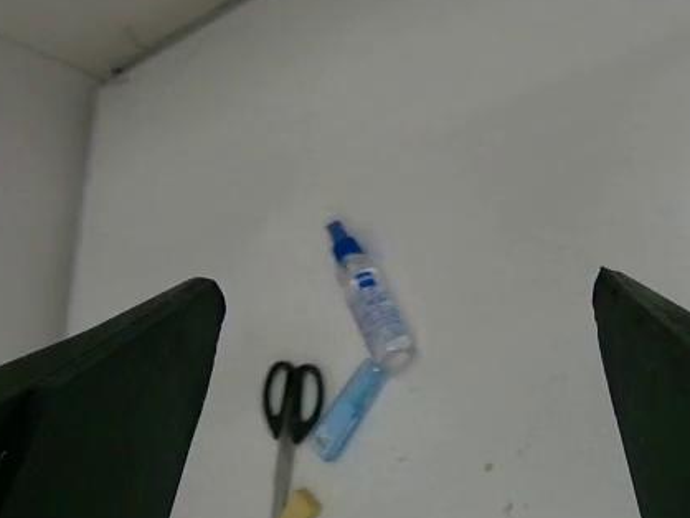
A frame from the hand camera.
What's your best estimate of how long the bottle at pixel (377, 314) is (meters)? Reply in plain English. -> From one end to the other, the bottle at pixel (377, 314) is roughly 0.128 m.
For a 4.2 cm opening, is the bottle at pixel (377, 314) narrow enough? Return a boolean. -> true
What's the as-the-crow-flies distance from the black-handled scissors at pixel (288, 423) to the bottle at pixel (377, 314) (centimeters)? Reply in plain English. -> The black-handled scissors at pixel (288, 423) and the bottle at pixel (377, 314) are 12.9 cm apart.
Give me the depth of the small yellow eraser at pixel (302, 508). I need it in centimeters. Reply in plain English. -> The range from the camera to the small yellow eraser at pixel (302, 508) is 47.6 cm.
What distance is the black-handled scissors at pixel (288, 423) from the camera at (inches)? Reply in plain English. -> The black-handled scissors at pixel (288, 423) sits 20.1 in from the camera.
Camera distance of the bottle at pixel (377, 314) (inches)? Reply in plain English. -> From where the picture was taken, the bottle at pixel (377, 314) is about 18.3 in away.
